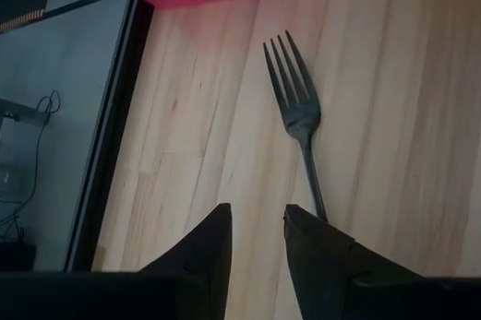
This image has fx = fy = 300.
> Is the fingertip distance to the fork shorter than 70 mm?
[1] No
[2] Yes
[1]
